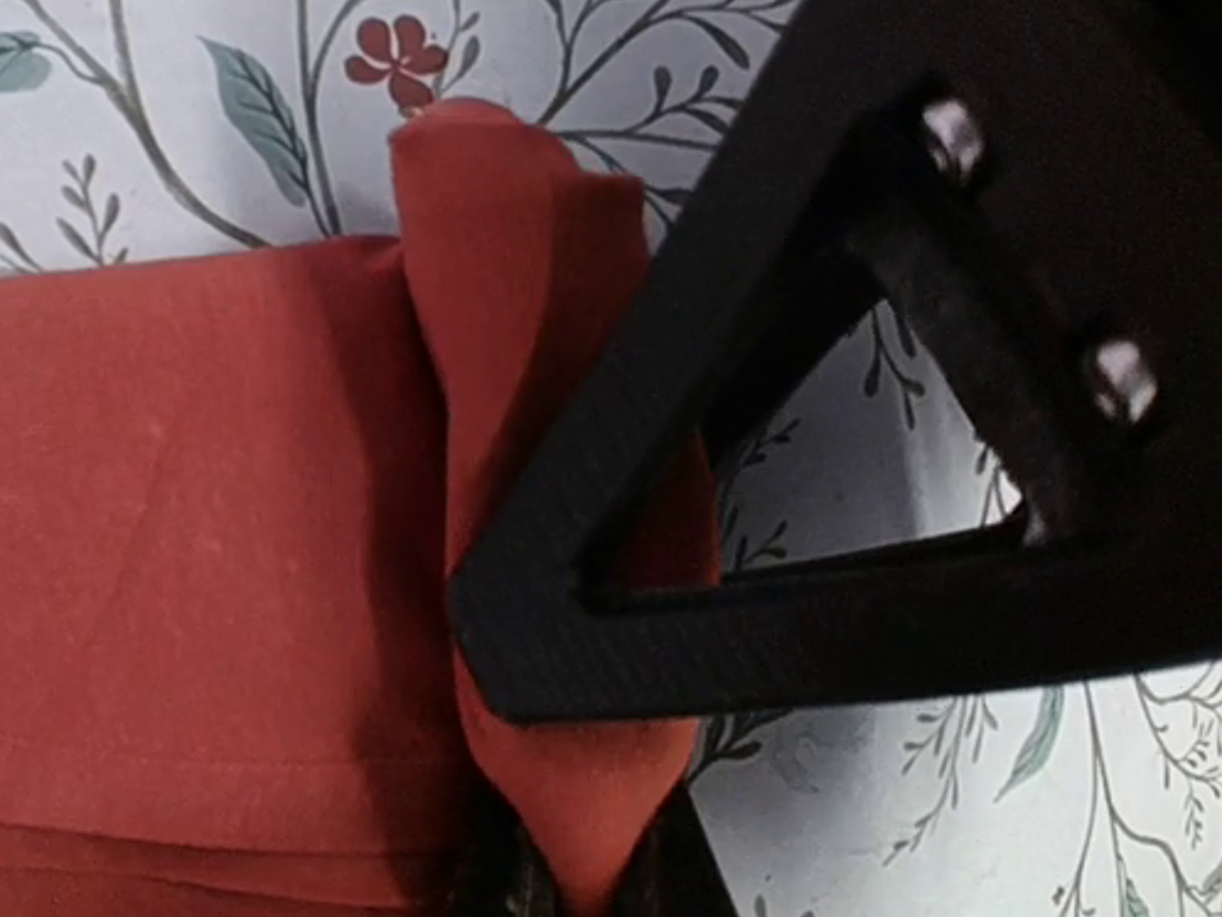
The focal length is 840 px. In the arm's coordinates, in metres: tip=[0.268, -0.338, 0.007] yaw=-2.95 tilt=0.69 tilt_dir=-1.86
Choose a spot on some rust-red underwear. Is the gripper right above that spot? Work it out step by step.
Rust-red underwear: pixel (126, 522)
Going straight down, the gripper lands at: (558, 759)
Gap right in the picture ≈ -0.055 m
Gap up in the picture ≈ 0.031 m
Picture right, in the arm's axes = (cos(yaw), sin(yaw)) = (cos(-2.95), sin(-2.95)) = (-0.982, -0.190)
Picture up, in the arm's axes = (-sin(yaw), cos(yaw)) = (0.190, -0.982)
Move = gap right × picture right + gap up × picture up = -0.055 × (-0.982, -0.190) + 0.031 × (0.190, -0.982) = (0.060, -0.020) m
Goal = tip + move = (0.268, -0.338) + (0.060, -0.020) = (0.328, -0.358) m
Length of the move = √(0.060² + (-0.020)²) = 0.063 m
Lined up (within 0.02 m)? 0.063 ≥ 0.02, so no
